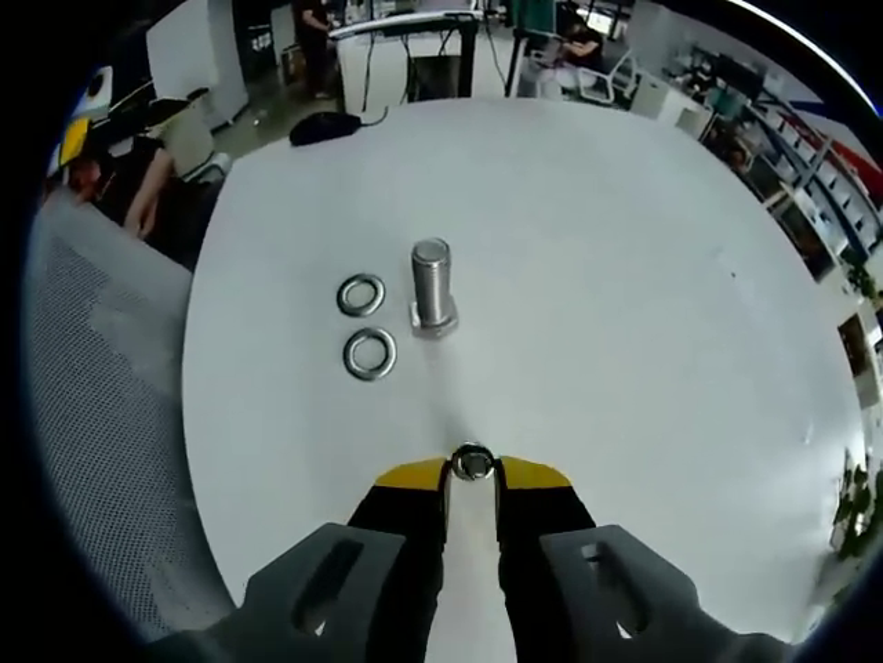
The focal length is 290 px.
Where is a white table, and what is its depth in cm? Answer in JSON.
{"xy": [621, 249], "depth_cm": 24.1}
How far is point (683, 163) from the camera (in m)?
0.40
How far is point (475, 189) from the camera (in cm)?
26.4
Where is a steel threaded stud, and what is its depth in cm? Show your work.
Position in the image: (432, 286)
Edges: (415, 286), (450, 282)
Apparent span = √((450 - 415)² + (286 - 282)²) = 35 px
Real span ≈ 1.9 cm
Depth = focal length × real span / apparent span = 290 × 1.9 / 35 = 15.7 cm
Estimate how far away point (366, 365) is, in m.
0.18
